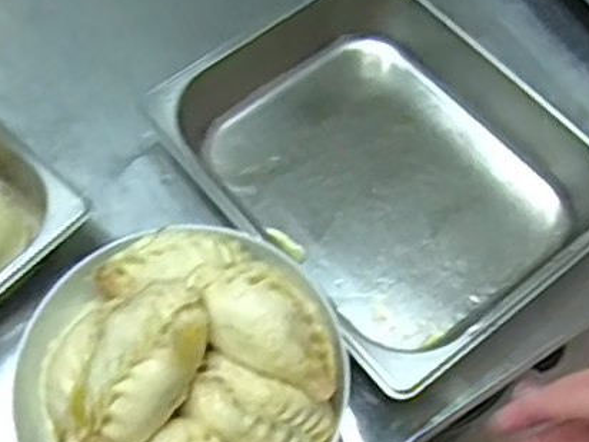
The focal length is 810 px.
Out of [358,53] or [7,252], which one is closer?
[7,252]

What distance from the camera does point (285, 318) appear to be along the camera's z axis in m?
0.48

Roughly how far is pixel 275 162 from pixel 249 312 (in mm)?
248

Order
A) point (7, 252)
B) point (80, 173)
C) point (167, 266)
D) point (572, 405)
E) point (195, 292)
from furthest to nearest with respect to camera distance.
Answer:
point (80, 173)
point (7, 252)
point (167, 266)
point (195, 292)
point (572, 405)

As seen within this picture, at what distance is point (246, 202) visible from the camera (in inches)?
27.10

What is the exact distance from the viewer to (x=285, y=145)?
715 mm

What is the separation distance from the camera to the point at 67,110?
29.19 inches

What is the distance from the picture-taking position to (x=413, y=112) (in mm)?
735

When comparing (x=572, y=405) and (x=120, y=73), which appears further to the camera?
(x=120, y=73)

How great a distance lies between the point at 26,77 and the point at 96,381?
1.333 feet

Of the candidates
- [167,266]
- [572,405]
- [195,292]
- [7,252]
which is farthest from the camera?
[7,252]

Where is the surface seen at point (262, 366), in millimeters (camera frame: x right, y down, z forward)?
(-19, 87, 478)

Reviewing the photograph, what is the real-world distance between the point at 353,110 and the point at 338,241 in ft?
0.45

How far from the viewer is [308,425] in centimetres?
48.8

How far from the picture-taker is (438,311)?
25.29 inches

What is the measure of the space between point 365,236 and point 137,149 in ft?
0.71

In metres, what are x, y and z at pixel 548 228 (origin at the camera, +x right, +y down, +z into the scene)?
(0.207, 0.006, 0.663)

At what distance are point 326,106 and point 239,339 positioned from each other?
0.32m

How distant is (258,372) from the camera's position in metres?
0.48

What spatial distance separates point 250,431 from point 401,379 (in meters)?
0.12

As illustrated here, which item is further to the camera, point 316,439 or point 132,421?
point 316,439

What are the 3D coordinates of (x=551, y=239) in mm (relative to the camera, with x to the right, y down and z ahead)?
(207, 15, 657)

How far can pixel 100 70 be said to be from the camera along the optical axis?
2.521 ft
